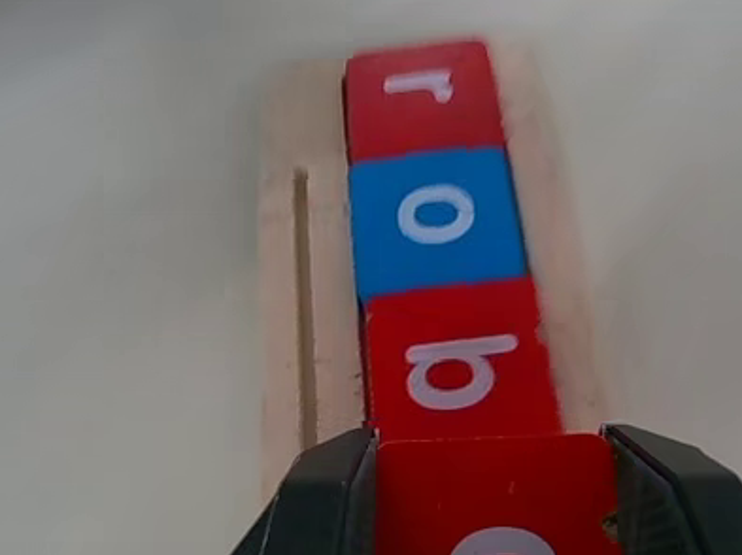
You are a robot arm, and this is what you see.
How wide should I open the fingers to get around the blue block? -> 0.033 metres
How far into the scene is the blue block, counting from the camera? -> 0.150 metres
